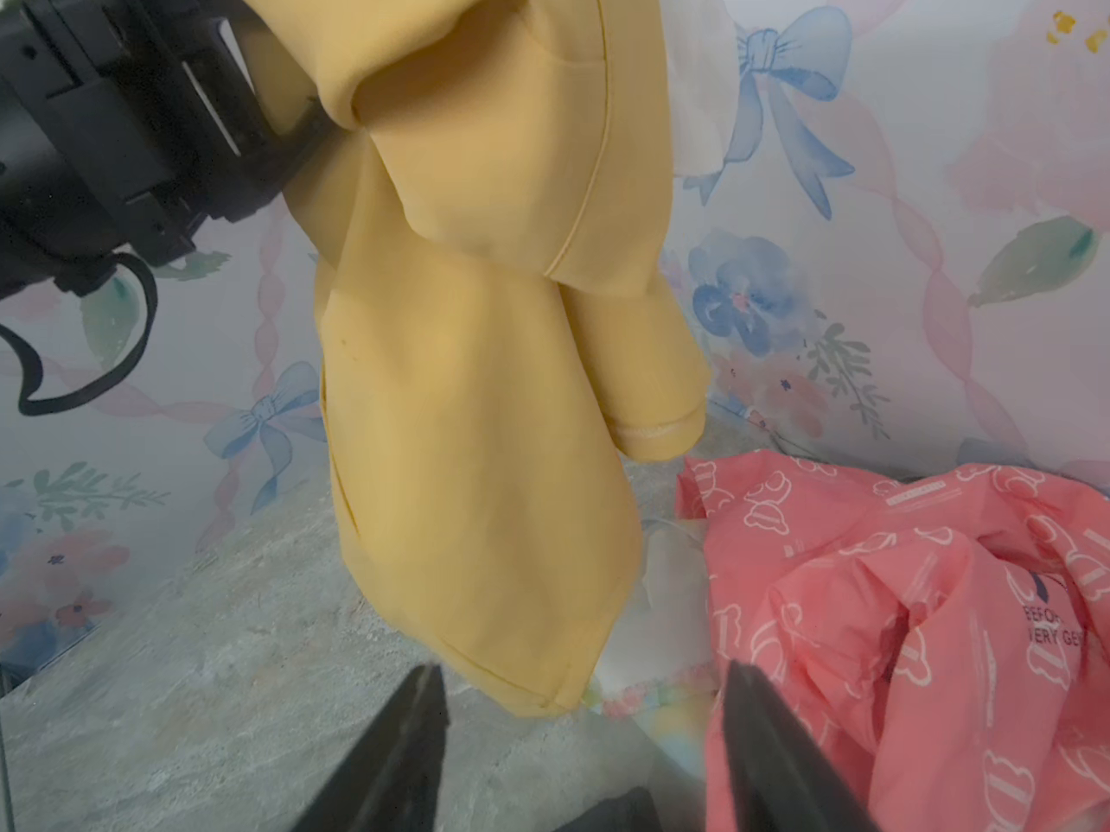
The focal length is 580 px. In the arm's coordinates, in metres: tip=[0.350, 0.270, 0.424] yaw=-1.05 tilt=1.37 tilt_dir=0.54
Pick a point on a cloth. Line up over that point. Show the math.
Cloth: pixel (481, 276)
Going straight down, the gripper lands: below the image
Error right in the image ≈ -0.036 m
Error up in the image ≈ 0.143 m
Image right, in the arm's axes = (cos(yaw), sin(yaw)) = (cos(-1.05), sin(-1.05)) = (0.498, -0.867)
Image up, in the arm's axes = (-sin(yaw), cos(yaw)) = (0.867, 0.498)
Move = error right × image right + error up × image up = -0.036 × (0.498, -0.867) + 0.143 × (0.867, 0.498) = (0.106, 0.102) m
Target = tip + move = (0.350, 0.270) + (0.106, 0.102) = (0.456, 0.372) m
Distance to move = √(0.106² + 0.102²) = 0.147 m
Lined up before the move (within 0.02 m)? 0.147 ≥ 0.02, so no
